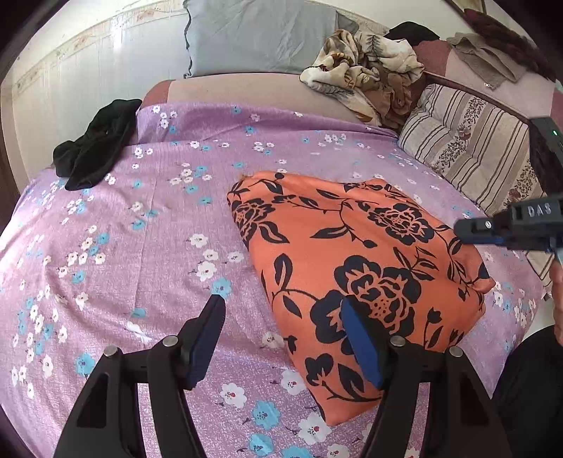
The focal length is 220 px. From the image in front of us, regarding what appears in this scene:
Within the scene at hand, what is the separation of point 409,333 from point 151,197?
38.2cm

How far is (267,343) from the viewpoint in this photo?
0.163 m

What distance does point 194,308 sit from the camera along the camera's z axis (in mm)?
182

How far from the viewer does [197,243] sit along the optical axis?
0.798 ft

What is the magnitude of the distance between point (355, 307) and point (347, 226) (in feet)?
0.323

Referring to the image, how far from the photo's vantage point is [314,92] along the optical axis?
1.757 ft

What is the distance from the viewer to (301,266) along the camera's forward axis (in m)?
0.155

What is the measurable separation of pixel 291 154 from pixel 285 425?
0.475 meters

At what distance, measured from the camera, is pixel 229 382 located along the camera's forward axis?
0.134m

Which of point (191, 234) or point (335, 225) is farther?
point (191, 234)

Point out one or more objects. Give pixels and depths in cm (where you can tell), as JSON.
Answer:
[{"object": "rumpled beige patterned blanket", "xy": [366, 70], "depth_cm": 52.6}, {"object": "crumpled black garment", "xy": [95, 144]}, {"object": "bed", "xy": [148, 226], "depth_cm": 26.0}, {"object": "striped pillow", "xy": [468, 148]}, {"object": "orange cloth", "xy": [355, 261], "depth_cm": 15.2}, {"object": "grey pillow", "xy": [257, 35]}]

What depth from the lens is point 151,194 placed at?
318 millimetres

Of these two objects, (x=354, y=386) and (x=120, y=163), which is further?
(x=120, y=163)

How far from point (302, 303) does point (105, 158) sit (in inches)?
22.23

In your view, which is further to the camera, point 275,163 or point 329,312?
point 275,163

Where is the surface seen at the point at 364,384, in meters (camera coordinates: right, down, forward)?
(0.046, 0.078, 0.094)

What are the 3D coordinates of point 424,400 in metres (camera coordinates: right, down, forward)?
(0.122, 0.133, 0.114)

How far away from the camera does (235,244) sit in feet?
0.810
